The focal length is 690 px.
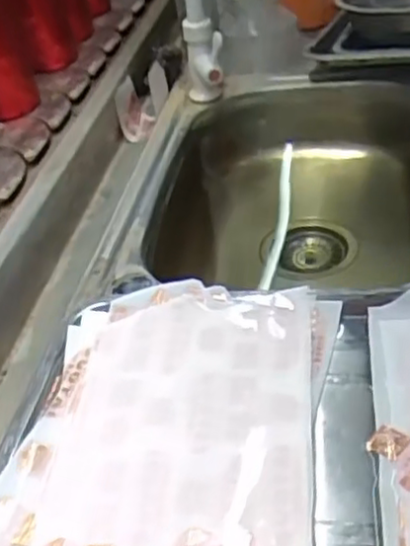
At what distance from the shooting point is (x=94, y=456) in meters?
0.442

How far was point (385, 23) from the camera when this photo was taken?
85.2 centimetres

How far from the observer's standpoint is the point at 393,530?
372mm

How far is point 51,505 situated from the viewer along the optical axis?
41.4 cm

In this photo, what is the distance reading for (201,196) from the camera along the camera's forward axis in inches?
36.47

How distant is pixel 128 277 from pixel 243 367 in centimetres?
16.9

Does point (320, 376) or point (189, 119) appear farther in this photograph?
point (189, 119)

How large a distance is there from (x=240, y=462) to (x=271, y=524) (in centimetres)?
4.9

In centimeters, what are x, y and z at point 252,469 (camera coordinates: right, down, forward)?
(2.9, 12.2, 41.2)

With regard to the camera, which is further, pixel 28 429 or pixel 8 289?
pixel 8 289

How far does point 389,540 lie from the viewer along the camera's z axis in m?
0.366

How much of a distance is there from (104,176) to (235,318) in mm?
370

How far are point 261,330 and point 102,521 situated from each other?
0.616 ft

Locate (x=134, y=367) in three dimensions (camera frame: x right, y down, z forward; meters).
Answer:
(-0.052, 0.072, 0.508)

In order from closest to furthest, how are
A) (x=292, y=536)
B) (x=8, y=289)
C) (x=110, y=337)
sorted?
1. (x=292, y=536)
2. (x=110, y=337)
3. (x=8, y=289)

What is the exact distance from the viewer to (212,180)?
2.979ft

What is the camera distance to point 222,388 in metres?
0.473

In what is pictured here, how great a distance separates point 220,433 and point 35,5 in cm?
68.1

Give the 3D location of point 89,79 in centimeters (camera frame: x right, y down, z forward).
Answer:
(-14.7, -24.4, 92.2)

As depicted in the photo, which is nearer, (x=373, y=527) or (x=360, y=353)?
(x=373, y=527)

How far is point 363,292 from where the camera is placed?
51.9cm

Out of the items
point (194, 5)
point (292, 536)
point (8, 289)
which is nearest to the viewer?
point (292, 536)
